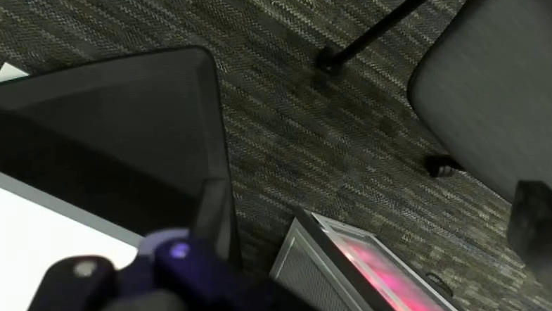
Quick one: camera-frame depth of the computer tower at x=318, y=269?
I'd say 110.0 centimetres.
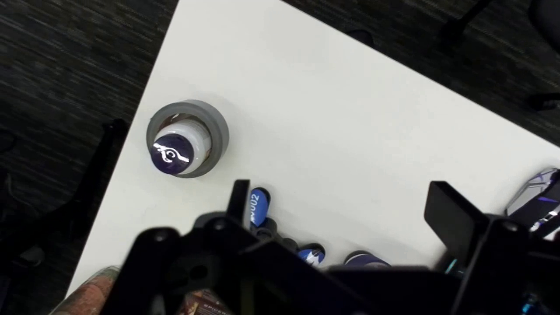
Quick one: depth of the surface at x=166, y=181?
I'd say 48.9 centimetres.
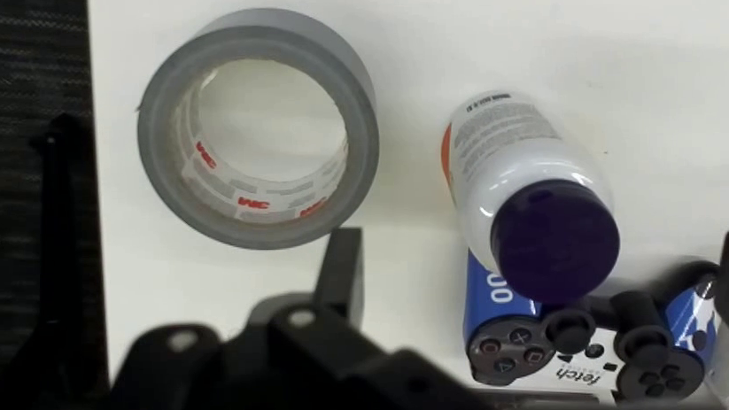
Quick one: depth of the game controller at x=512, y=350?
I'd say 33.3 centimetres.
